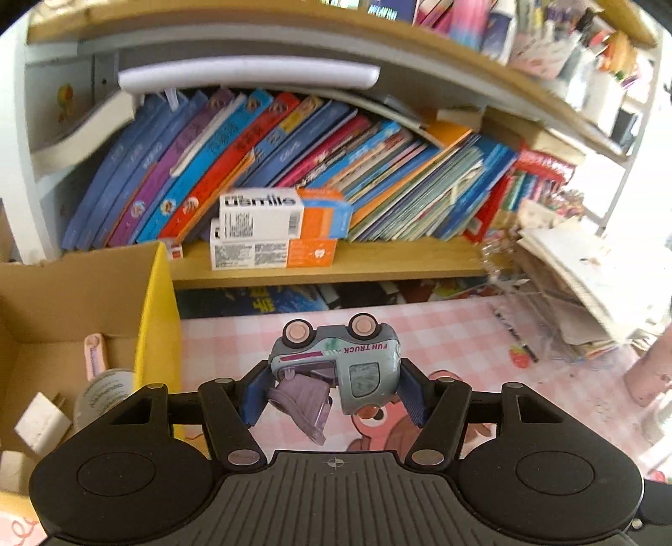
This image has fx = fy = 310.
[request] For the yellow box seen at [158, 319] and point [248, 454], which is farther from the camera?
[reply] The yellow box seen at [158, 319]
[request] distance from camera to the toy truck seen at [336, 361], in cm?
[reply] Around 12.2 cm
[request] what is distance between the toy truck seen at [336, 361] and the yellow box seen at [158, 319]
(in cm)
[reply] Around 15.3 cm
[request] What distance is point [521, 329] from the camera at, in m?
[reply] Around 0.425 m
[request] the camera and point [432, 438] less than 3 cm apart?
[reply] No
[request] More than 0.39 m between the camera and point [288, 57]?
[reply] No
